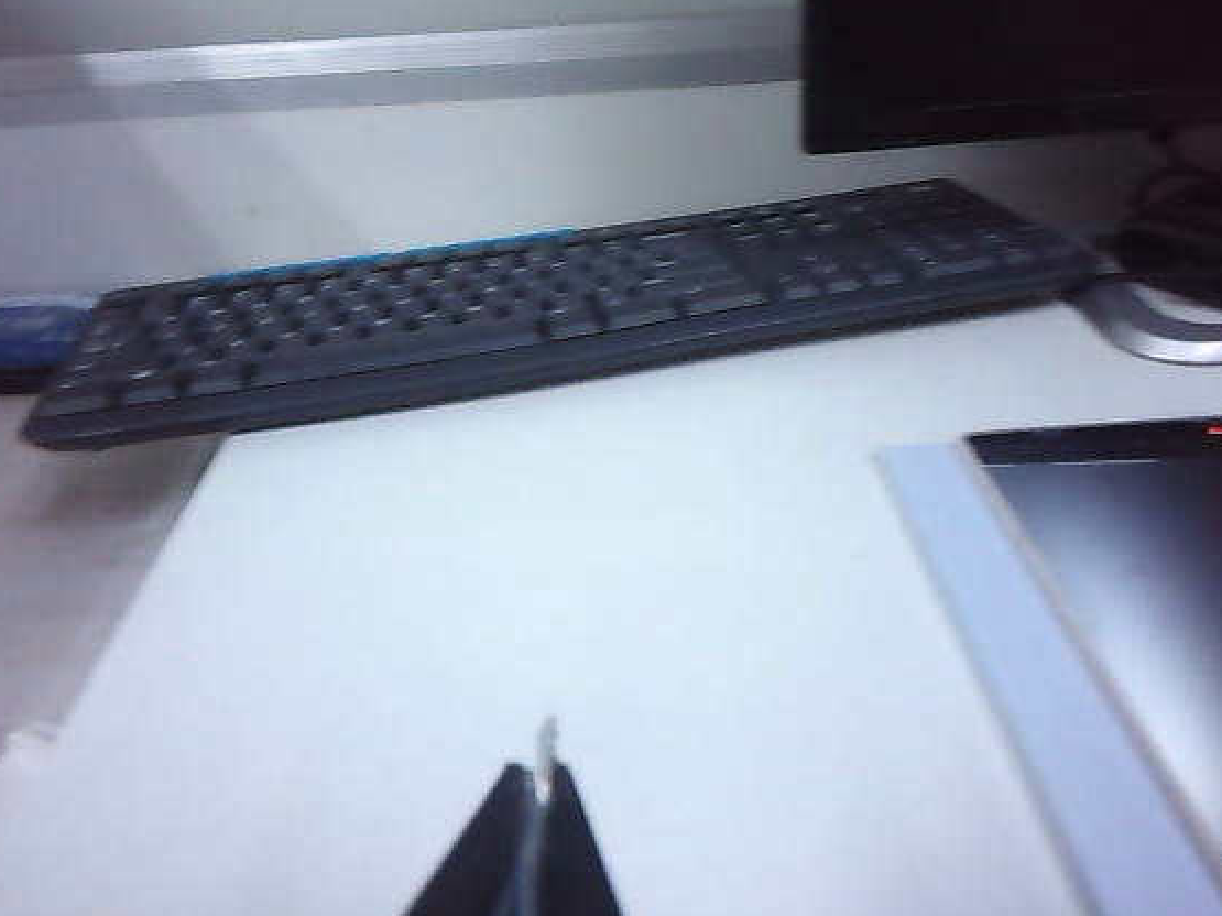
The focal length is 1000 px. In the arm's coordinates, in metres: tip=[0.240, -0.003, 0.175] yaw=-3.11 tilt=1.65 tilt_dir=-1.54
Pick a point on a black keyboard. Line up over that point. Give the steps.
Black keyboard: pixel (309, 342)
Going straight down, the gripper lands: below the picture
Error right in the picture ≈ -0.130 m
Error up in the picture ≈ 0.304 m
Picture right, in the arm's axes = (cos(yaw), sin(yaw)) = (cos(-3.11), sin(-3.11)) = (-1.000, -0.032)
Picture up, in the arm's axes = (-sin(yaw), cos(yaw)) = (0.032, -1.000)
Move = error right × picture right + error up × picture up = -0.130 × (-1.000, -0.032) + 0.304 × (0.032, -1.000) = (0.140, -0.300) m
New position = tip + move = (0.240, -0.003) + (0.140, -0.300) = (0.380, -0.303) m
Distance to move = √(0.140² + (-0.300)²) = 0.331 m
Lined up to begin with (within 0.02 m)? 0.331 ≥ 0.02, so no
